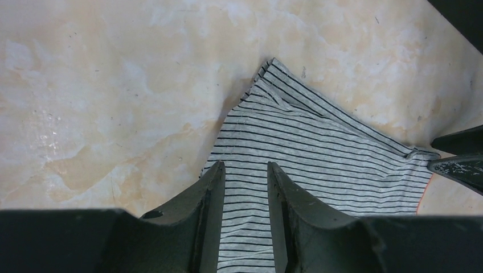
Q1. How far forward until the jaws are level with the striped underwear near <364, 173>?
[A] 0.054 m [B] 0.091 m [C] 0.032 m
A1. [A]

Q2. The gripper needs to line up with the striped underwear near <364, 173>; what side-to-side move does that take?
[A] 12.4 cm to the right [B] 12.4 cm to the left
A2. [A]

